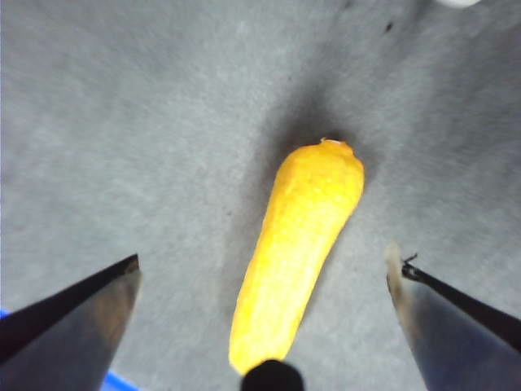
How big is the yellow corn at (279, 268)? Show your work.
Physical size ~ 12.6 cm
Edge pixels: (234, 366), (338, 142)
Apparent size = sqrt((338 - 234)**2 + (366 - 142)**2) = 247 px
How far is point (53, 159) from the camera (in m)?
0.212
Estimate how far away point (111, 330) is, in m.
0.108
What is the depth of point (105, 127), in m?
0.207
